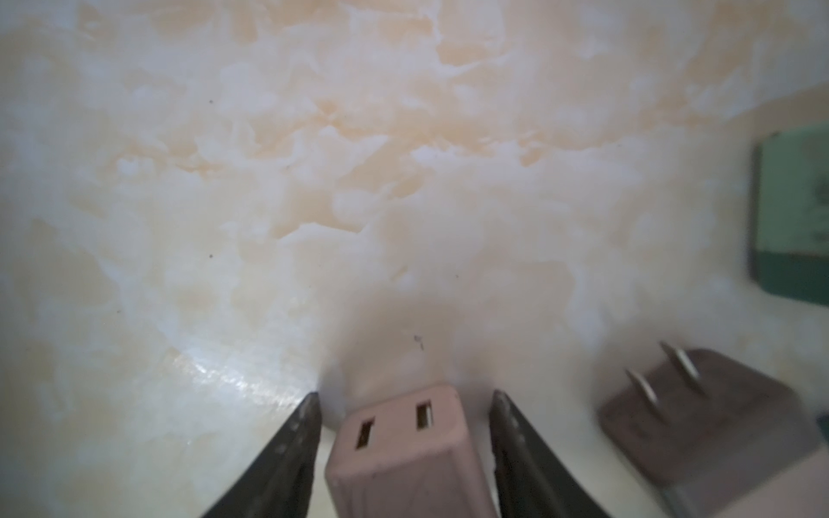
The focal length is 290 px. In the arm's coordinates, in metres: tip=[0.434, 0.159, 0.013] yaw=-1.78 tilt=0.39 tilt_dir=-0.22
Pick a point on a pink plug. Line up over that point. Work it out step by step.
Pink plug: pixel (403, 453)
Where the gripper would land: (409, 419)
Error right in the image ~ -0.002 m
Error up in the image ~ 0.009 m (as if seen from straight overhead; perspective puts the point's pixel below the landing spot)
Image right, in the arm's axes = (cos(yaw), sin(yaw)) = (cos(-1.78), sin(-1.78)) = (-0.208, -0.978)
Image up, in the arm's axes = (-sin(yaw), cos(yaw)) = (0.978, -0.208)
Move = error right * image right + error up * image up = -0.002 * (-0.208, -0.978) + 0.009 * (0.978, -0.208) = (0.009, 0.000) m
New position = tip + move = (0.434, 0.159) + (0.009, 0.000) = (0.443, 0.159) m
Distance to move = sqrt(0.009**2 + 0.000**2) = 0.009 m
Lined up before moving (within 0.02 m)? 0.009 < 0.02, so yes
